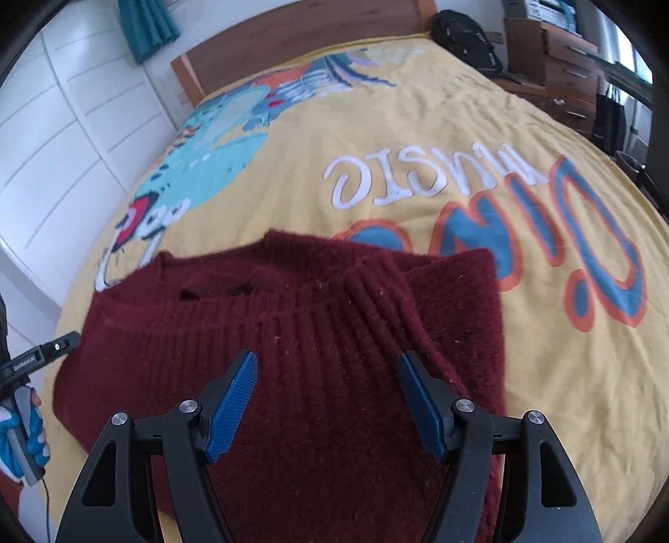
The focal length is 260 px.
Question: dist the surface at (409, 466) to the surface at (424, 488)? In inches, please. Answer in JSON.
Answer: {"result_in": 0.6}

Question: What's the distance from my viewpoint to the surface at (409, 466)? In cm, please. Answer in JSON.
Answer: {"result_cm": 9.3}

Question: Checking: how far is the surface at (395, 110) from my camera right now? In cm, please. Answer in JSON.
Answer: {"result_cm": 40.7}

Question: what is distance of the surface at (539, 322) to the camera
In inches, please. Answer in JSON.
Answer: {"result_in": 5.3}

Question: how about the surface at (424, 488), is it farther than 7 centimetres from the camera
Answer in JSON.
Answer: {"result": true}

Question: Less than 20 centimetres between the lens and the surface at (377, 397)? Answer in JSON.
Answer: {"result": true}

